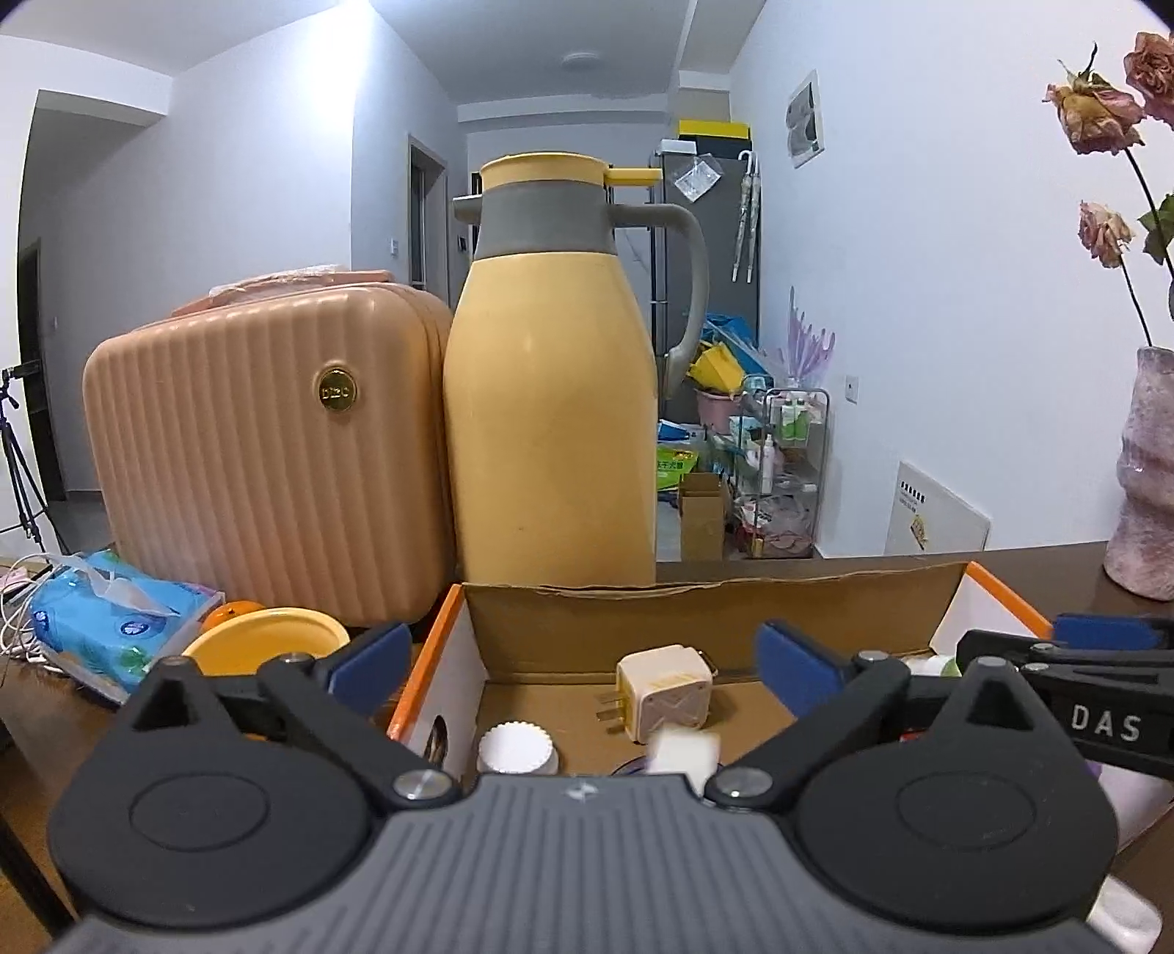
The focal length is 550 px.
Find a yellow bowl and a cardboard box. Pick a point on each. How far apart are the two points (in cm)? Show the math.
Yellow bowl: at (246, 641), depth ≈ 24.0 cm
Cardboard box: at (698, 492), depth ≈ 206.3 cm
Offset in the image plane ≈ 61.4 cm
Depth offset = 206.3 − 24.0 = 182.3 cm
Total distance = √(offset in the image plane² + depth offset²) = √(61.4² + 182.3²) = 192.4 cm
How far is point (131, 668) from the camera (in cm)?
22.7
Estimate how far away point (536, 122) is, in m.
3.780
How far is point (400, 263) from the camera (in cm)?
287.4
